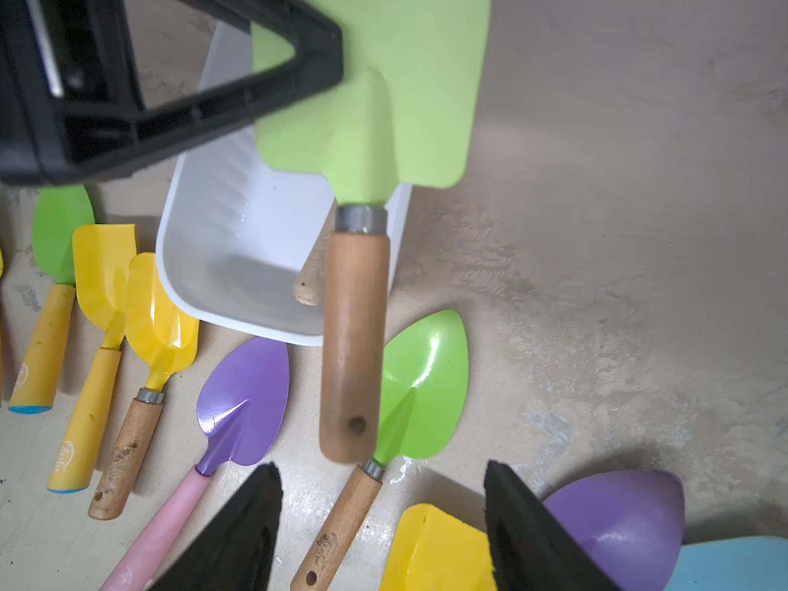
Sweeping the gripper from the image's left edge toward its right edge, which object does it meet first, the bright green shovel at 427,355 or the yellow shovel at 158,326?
The yellow shovel
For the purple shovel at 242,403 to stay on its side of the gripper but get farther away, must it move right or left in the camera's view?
Left
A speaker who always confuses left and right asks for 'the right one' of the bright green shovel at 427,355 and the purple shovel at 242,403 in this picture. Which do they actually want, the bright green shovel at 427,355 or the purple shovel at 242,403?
The purple shovel
